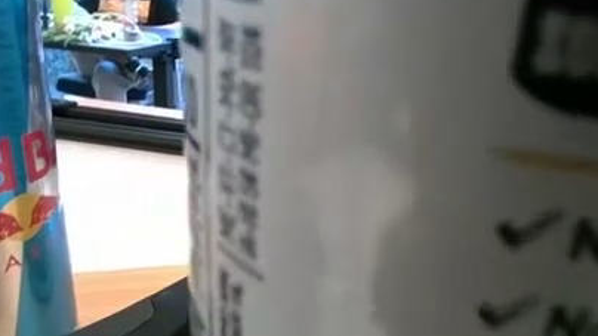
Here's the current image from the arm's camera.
Please compare the spot at column 404, row 31 and the spot at column 11, row 249 and say which is nearer to the camera.
Answer:
spot at column 404, row 31
Please compare the spot at column 145, row 33 and the spot at column 45, row 148 and say which is nearer to the camera.
Answer:
spot at column 45, row 148
Please compare the spot at column 249, row 67 and the spot at column 136, row 46 and say which is nearer to the camera.
Answer:
spot at column 249, row 67
Estimate, in the real 3D scene, the distance from the spot at column 249, row 67 to the spot at column 136, row 46. Use millimeters. Just the number.
Answer:
1915
Between the spot at column 404, row 31 and the spot at column 135, row 91, how far is it? Use millimeters. Just the number.
Answer:
2767
Can you tell how far the spot at column 135, row 91 is from the camera? Use millimeters. Just the number.
Answer:
2645
